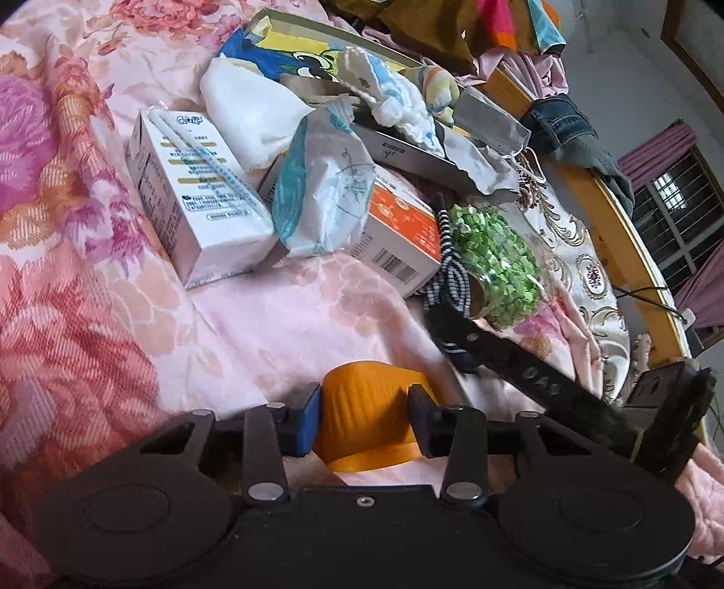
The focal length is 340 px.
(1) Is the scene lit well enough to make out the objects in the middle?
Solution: Yes, the light is bright enough to see the boxes and packets in the middle clearly.
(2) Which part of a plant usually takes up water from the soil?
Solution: The roots
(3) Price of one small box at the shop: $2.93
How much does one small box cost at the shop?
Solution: One small box costs $2.93.
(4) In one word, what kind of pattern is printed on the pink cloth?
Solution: Floral
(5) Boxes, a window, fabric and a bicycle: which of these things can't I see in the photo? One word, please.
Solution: Bicycle
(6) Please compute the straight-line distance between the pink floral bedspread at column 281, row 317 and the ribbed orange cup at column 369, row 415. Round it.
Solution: Approximately 8 cm
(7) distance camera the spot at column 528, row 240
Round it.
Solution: Approximately 35 cm
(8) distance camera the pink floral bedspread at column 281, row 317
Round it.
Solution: Approximately 18 cm
